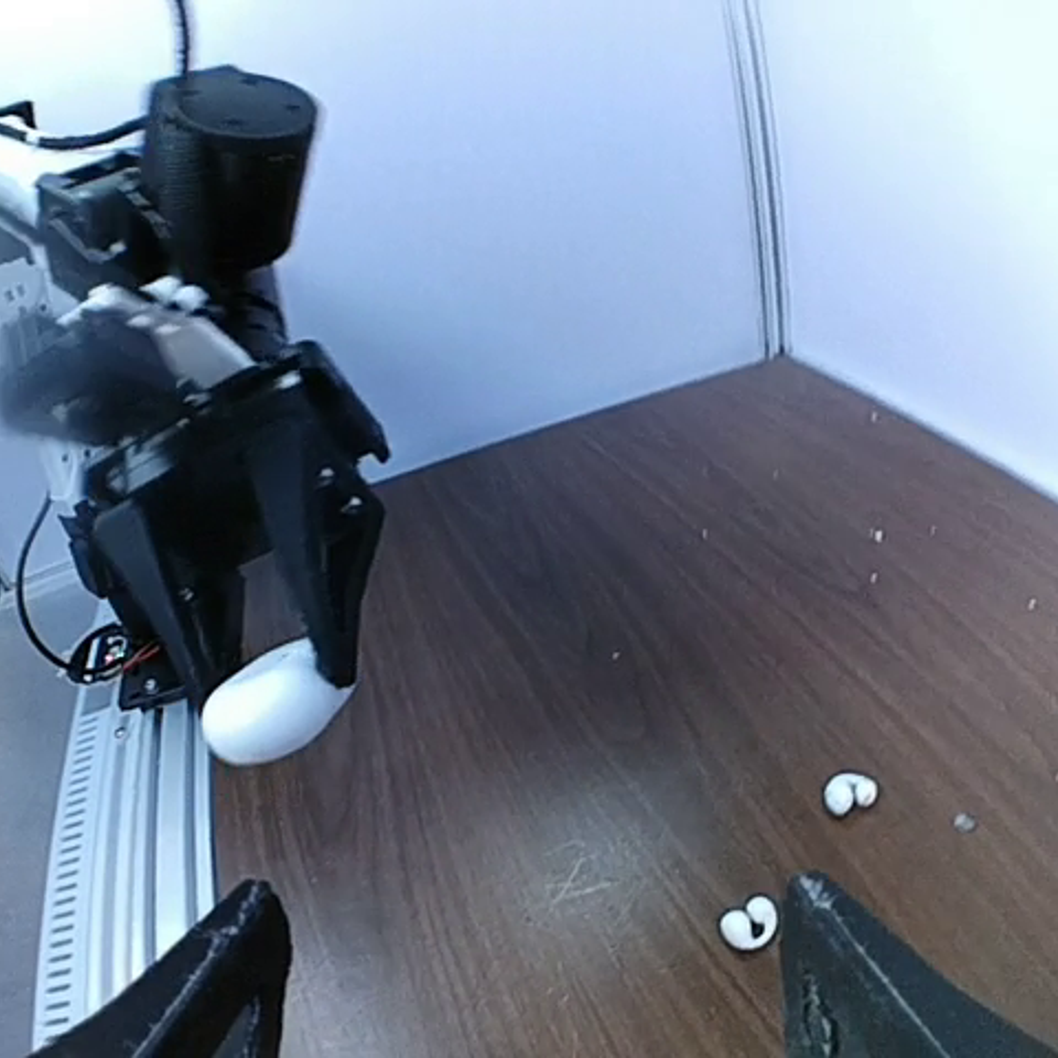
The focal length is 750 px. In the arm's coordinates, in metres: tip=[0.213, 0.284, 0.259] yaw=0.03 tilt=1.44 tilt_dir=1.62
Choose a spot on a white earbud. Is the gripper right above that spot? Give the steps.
White earbud: at (851, 792)
Spot straight below the gripper: below the image
Error right in the image ≈ 0.130 m
Error up in the image ≈ 0.179 m
Image right, in the arm's axes = (cos(yaw), sin(yaw)) = (cos(0.03), sin(0.03)) = (1.000, 0.030)
Image up, in the arm's axes = (-sin(yaw), cos(yaw)) = (-0.030, 1.000)
Move = error right × image right + error up × image up = 0.130 × (1.000, 0.030) + 0.179 × (-0.030, 1.000) = (0.125, 0.183) m
New position = tip + move = (0.213, 0.284) + (0.125, 0.183) = (0.338, 0.467) m
Length of the move = √(0.125² + 0.183²) = 0.222 m
Lined up (within 0.02 m)? 0.222 ≥ 0.02, so no
